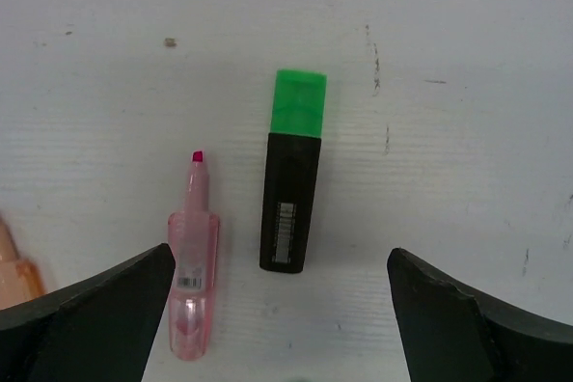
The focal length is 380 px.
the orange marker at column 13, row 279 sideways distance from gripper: left: 15.0 centimeters
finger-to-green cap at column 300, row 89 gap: 8.9 centimeters
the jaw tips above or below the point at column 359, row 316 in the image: above
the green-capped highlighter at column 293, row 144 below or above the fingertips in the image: above
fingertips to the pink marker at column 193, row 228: 7.0 centimeters
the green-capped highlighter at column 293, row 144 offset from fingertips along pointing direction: 6.6 centimeters
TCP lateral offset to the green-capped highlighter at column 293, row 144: right: 0.5 centimeters
